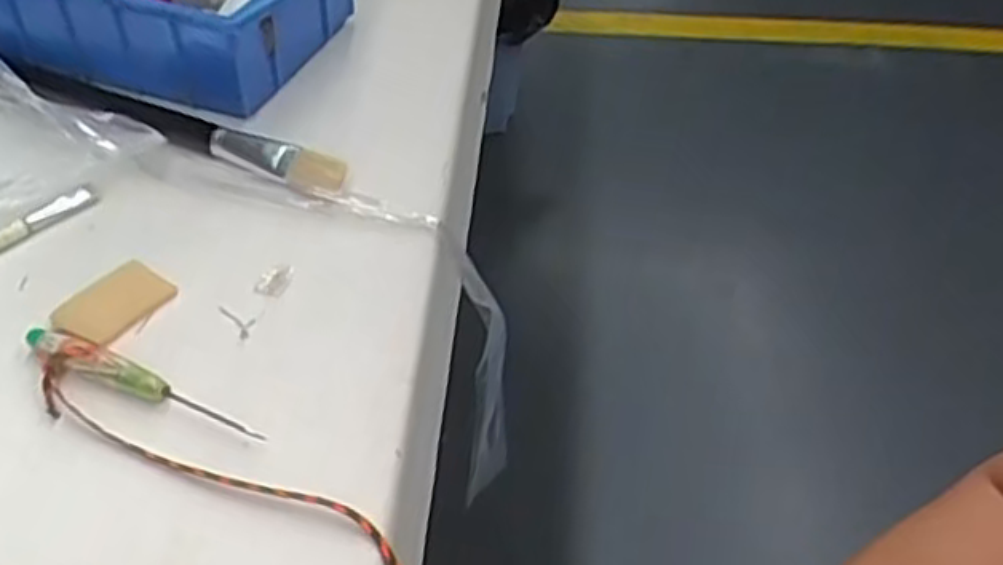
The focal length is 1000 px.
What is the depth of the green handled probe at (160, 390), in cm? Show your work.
Endpoints: (25, 336), (266, 437)
Actual size ≈ 10.5 cm
Apparent size = √((266 − 25)² + (437 − 336)²) = 261 px
Distance from the camera = focal length × actual size ÷ apparent size = 1000 × 10.5 ÷ 261 = 40.2 cm
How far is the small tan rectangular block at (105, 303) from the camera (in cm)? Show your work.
Endpoints: (68, 335), (156, 272)
Actual size ≈ 4.7 cm
Apparent size = √((156 − 68)² + (335 − 272)²) = 108 px
Distance from the camera = focal length × actual size ÷ apparent size = 1000 × 4.7 ÷ 108 = 43.5 cm
